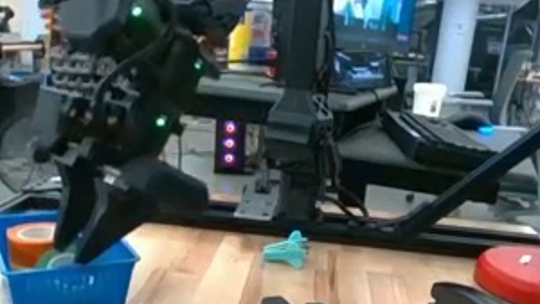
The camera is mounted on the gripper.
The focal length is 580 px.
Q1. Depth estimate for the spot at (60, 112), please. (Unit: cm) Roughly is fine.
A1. It's about 44 centimetres away.

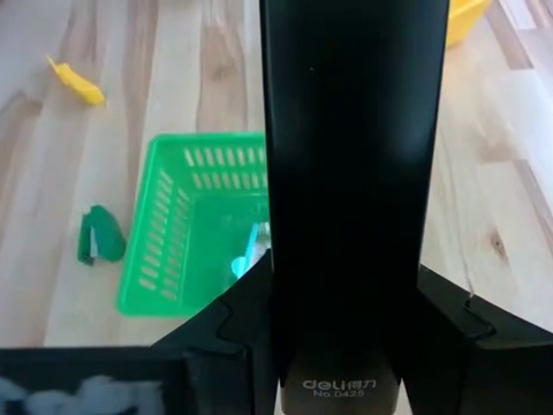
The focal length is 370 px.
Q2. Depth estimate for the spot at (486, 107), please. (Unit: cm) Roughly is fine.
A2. It's about 31 centimetres away.

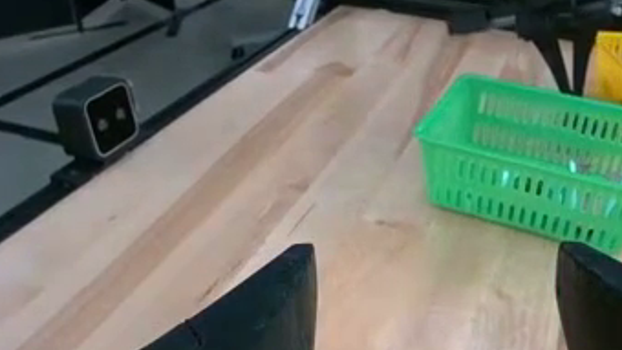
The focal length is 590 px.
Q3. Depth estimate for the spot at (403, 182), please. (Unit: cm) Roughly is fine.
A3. It's about 42 centimetres away.

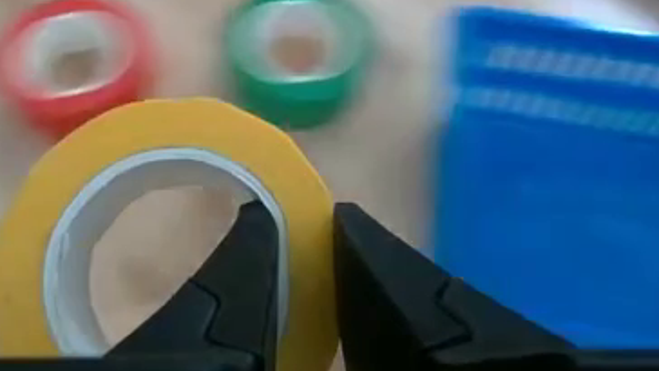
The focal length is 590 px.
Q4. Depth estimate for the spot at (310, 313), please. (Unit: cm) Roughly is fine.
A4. It's about 10 centimetres away.

